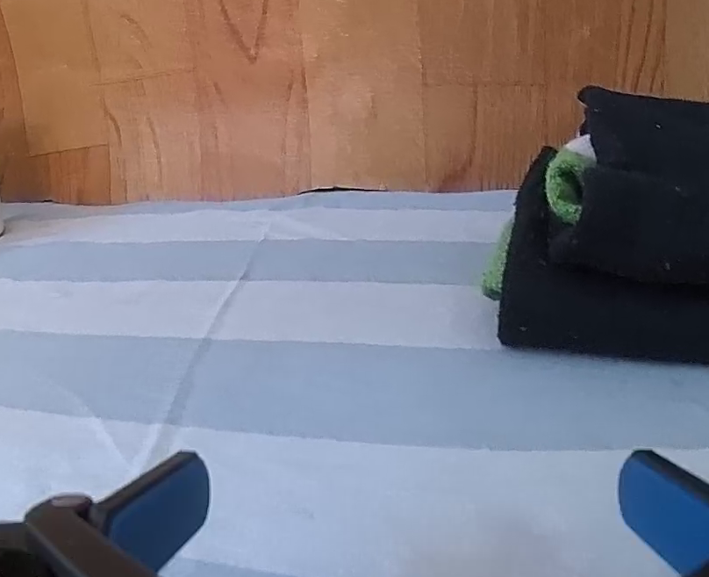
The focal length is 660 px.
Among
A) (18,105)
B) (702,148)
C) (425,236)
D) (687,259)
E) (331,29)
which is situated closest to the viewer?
(687,259)

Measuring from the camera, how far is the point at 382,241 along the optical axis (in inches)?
14.88

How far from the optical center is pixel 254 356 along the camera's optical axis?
0.273 metres

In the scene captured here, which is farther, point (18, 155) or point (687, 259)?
point (18, 155)

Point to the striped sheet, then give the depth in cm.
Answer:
[319,335], 28.5 cm

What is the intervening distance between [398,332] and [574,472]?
0.109m

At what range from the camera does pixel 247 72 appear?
0.469 m

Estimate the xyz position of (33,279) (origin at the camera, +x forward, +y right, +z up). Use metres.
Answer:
(0.378, -0.203, 0.007)

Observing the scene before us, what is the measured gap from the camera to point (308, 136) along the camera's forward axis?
0.483m

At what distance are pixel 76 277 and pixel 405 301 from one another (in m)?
0.205

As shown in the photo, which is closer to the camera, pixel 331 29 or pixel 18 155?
pixel 331 29

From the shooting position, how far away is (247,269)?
1.173ft

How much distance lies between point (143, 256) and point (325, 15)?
21.1cm

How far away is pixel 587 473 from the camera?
0.624ft

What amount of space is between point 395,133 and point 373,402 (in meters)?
0.283

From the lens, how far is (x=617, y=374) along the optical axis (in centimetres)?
23.4

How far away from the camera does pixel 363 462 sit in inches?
8.17

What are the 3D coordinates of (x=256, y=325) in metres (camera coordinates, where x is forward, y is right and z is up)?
(0.299, -0.045, -0.017)
